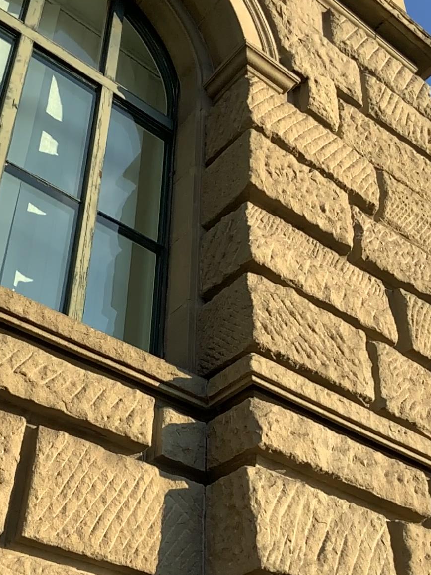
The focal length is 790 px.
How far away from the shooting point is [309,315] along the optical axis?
3.88 metres

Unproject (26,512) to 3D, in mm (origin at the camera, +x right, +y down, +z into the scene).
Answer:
(-661, 785, 2691)

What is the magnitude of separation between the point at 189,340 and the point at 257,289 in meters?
0.43

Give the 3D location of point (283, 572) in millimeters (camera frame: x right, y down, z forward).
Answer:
(253, 1056, 2884)

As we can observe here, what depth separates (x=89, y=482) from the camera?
115 inches

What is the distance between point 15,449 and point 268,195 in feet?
6.63

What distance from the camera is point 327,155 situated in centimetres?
497

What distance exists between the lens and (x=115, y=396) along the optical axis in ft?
10.4

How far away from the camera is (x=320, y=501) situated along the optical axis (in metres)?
3.25

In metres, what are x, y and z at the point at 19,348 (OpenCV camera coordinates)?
(-0.75, 0.23, 2.97)

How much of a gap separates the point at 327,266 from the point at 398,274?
2.21ft

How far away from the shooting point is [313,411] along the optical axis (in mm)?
3515

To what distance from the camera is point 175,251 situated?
4383 mm

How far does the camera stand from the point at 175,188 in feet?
15.4

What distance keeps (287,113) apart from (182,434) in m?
2.30

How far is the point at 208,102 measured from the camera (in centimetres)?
494
